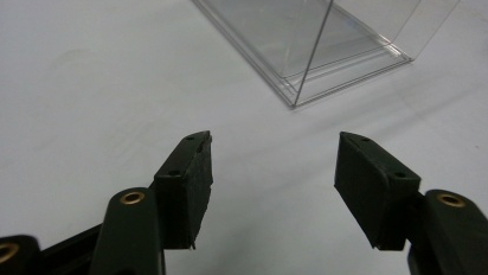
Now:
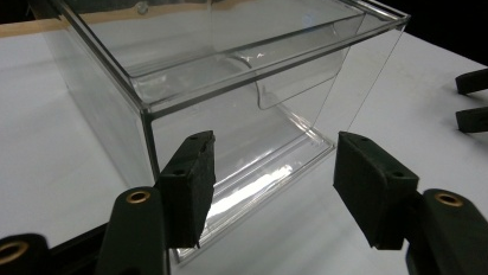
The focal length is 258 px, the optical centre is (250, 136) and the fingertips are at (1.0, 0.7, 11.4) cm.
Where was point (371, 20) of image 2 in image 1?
out of view
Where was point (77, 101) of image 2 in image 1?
[197, 3]
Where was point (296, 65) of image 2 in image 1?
out of view
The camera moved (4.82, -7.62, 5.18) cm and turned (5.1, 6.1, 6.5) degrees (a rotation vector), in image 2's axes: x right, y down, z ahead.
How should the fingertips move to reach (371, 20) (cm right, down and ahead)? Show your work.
Match in image 1: out of view, so can't triangulate
Depth ≈ 14.5 cm
Right of the camera = (x - centre x) × depth / focal length = (371 - 250) × 14.5 / 258 = 6.8 cm
Down from the camera = (y - centre y) × depth / focal length = (20 - 136) × 14.5 / 258 = -6.5 cm
From the fingertips = (right, down, depth) - fingertips = (6.8, -6.5, 14.5) - (1.0, 0.7, 11.4) = (5.8, -7.2, 3.1) cm
Is that point where the fingertips would close? no
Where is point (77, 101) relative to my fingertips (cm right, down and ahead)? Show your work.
Match in image 1: (197, 3)
Lens distortion: small
Without the rotation = (197, 3) rotated by (-5.1, -6.1, -6.5) degrees = (157, 36)
Parallax in x = 157 - 77 = 80 px
Pixels from centre = 157 - 250 = -93 px
Depth = (focal length × move right - pixels from centre × move ahead) / parallax = (258 × 4.82 - (-93) × 5.18) / 80 = (1243.56 - (-481.74)) / 80 = 1725.3 / 80 = 21.6 cm
Right of the camera = (x - centre x) × depth / focal length = (77 - 250) × 21.6 / 258 = -14.5 cm
Down from the camera = (y - centre y) × depth / focal length = (101 - 136) × 21.6 / 258 = -2.9 cm
From the fingertips = (right, down, depth) - fingertips = (-14.5, -2.9, 21.6) - (1.0, 0.7, 11.4) = (-15.5, -3.6, 10.2) cm
Is that point where the fingertips would close? no
